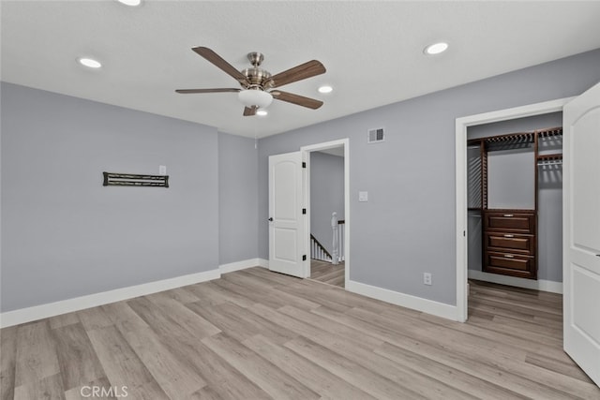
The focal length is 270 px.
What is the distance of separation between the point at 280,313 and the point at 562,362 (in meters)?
2.49

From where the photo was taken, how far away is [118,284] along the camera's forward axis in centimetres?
350

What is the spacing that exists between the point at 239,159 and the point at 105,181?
2217 mm

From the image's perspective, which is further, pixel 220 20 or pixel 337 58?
pixel 337 58

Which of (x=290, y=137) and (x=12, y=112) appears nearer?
(x=12, y=112)

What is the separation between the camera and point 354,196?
3.78 metres

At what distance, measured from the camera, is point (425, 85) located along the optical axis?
113 inches

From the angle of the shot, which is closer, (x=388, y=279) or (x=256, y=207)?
(x=388, y=279)

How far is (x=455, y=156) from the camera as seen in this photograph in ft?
9.49

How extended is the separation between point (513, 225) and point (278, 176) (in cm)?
364

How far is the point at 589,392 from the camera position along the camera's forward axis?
5.79 ft

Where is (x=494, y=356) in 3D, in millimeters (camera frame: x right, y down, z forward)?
(1595, 1284, 2191)

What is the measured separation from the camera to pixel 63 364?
214 cm

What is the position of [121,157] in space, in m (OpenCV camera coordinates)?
(-2.37, -0.56, 3.55)

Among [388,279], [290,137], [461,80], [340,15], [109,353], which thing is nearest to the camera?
[340,15]

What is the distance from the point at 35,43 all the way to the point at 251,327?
3.06 m

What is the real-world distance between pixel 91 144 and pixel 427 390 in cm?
425

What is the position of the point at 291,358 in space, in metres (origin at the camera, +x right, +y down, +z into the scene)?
(-0.07, 1.30, 2.20)

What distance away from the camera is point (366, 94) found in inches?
122

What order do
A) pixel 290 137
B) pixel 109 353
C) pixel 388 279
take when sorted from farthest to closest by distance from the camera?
pixel 290 137 → pixel 388 279 → pixel 109 353

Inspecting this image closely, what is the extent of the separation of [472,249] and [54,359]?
5.37 metres

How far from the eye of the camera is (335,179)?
728 centimetres

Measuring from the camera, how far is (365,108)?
11.7ft
